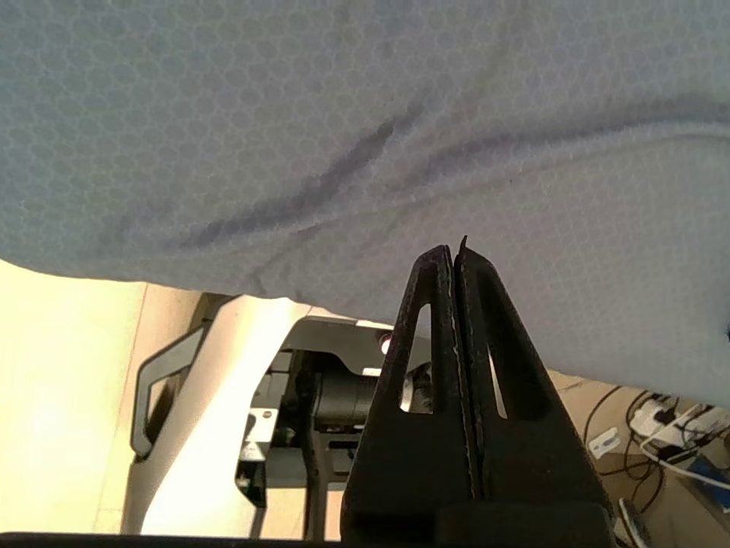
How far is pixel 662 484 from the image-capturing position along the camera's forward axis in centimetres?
127.5

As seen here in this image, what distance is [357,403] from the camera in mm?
718

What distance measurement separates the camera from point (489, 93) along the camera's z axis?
196 mm

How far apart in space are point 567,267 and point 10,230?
255 millimetres

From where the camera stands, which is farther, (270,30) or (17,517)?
(17,517)

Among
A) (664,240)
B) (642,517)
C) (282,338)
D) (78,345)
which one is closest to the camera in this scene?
(664,240)

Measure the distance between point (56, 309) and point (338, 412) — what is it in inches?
18.25

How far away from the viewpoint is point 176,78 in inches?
6.96

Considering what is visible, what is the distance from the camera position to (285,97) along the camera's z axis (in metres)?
0.187

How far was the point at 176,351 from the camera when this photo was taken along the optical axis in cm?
60.6

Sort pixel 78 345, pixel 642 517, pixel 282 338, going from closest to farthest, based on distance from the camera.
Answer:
pixel 282 338 → pixel 78 345 → pixel 642 517

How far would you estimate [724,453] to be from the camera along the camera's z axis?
1249mm

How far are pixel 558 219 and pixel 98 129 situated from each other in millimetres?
197

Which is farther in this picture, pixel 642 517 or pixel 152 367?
pixel 642 517

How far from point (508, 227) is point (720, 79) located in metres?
0.120

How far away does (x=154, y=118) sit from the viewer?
18.4 centimetres

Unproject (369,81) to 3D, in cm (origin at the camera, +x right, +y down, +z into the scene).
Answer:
(0.3, -7.4, 18.8)

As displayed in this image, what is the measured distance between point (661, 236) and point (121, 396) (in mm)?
885

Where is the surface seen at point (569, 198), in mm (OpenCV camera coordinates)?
(98, -36, 225)

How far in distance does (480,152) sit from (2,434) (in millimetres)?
977

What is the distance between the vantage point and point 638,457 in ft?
3.959

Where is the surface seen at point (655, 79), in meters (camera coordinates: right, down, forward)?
(0.130, -0.087, 0.205)

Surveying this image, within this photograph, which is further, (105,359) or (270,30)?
(105,359)
